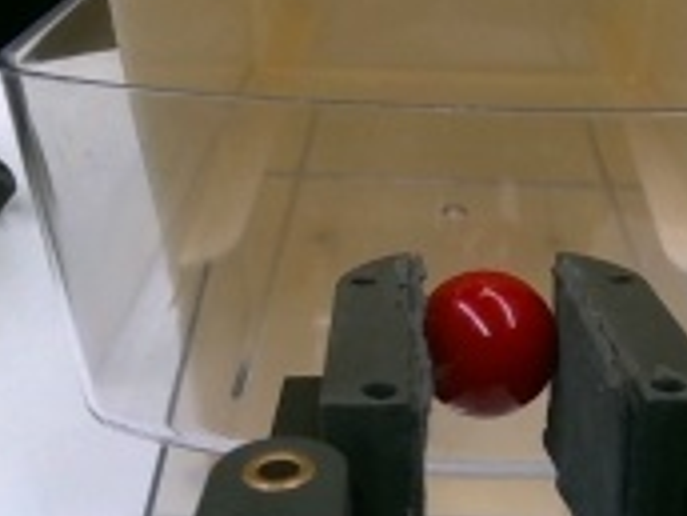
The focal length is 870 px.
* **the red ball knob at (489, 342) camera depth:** 10.1 cm.
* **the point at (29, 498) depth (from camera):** 27.3 cm.
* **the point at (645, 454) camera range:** 7.4 cm.
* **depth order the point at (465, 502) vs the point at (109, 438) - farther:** The point at (109, 438).
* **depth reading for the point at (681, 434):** 7.3 cm.
